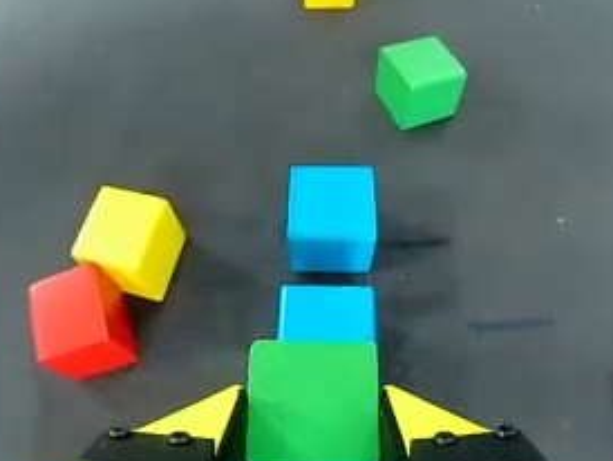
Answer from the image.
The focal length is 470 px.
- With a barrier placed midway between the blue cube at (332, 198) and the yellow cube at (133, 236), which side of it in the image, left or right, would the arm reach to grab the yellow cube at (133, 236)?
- Left
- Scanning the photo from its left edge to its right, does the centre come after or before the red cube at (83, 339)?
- After
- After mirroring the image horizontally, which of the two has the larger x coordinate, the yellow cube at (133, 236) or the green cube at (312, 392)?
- The yellow cube
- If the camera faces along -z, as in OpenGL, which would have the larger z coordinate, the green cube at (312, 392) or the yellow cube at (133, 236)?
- The green cube
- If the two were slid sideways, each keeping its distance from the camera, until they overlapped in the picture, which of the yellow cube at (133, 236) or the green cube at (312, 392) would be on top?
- The green cube
